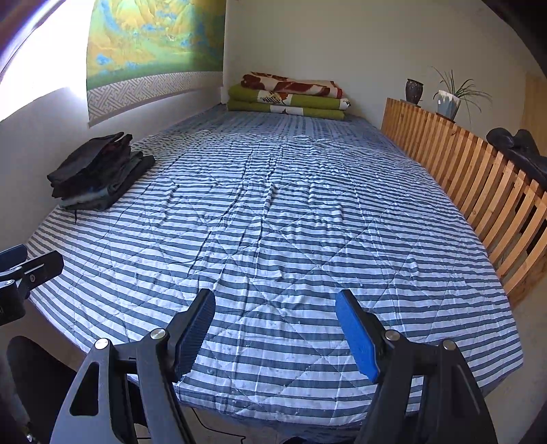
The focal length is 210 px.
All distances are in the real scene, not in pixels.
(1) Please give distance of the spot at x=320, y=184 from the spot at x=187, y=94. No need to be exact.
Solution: 1218 mm.
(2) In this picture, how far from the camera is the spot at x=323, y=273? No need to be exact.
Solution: 321 mm.
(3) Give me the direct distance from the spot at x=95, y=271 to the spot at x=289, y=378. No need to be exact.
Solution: 374 mm.
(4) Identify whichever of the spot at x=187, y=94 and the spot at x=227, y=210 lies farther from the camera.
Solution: The spot at x=187, y=94.
